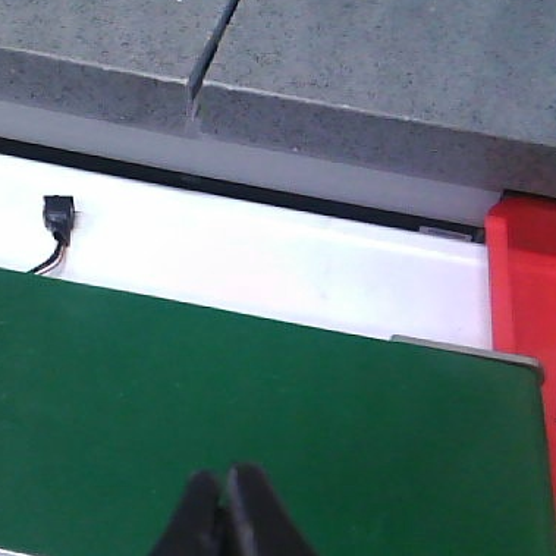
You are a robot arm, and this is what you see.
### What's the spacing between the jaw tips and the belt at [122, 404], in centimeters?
22.6cm.

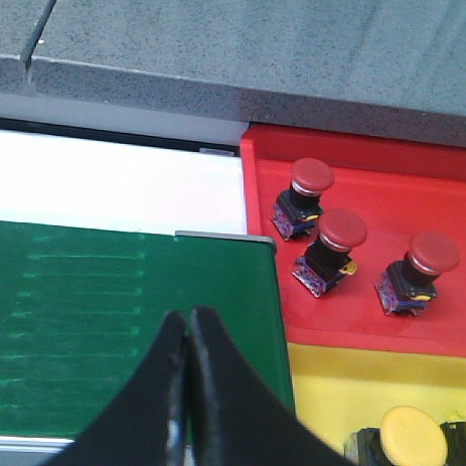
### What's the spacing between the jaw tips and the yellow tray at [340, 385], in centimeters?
30.5cm.

